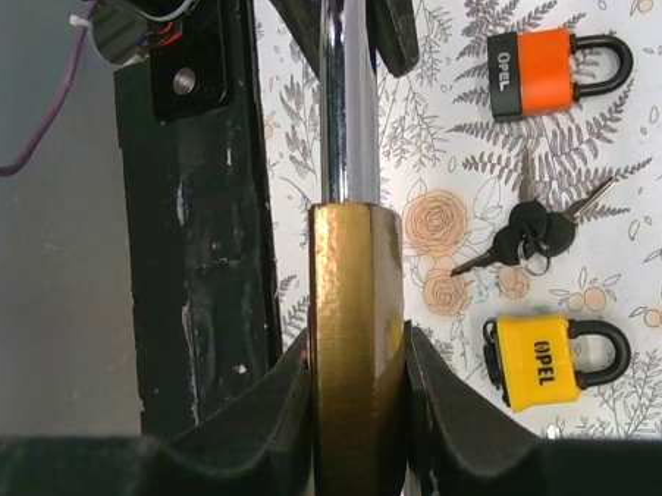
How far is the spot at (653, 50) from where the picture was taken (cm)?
Around 29.2cm.

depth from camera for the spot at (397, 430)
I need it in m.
Maybe 0.101m.

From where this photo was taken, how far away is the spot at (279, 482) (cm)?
The spot at (279, 482) sits about 7.9cm away.

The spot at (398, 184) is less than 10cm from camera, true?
No

